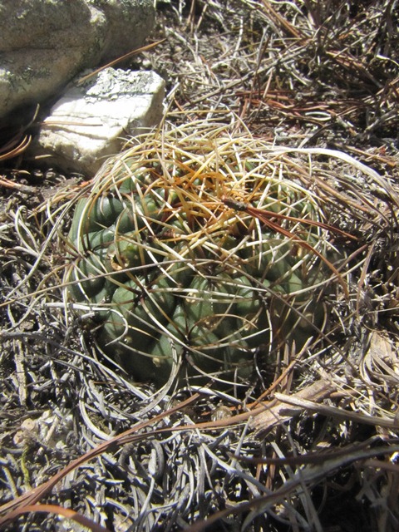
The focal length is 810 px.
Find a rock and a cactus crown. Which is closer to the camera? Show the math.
Rock: at (100, 118), depth ≈ 40.2 cm
Cactus crown: at (201, 254), depth ≈ 31.7 cm
Compare the depths: 31.7 < 40.2
Closer to the camera: cactus crown
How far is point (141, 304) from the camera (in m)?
0.320
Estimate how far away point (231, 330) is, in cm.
32.2
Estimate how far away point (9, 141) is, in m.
0.405
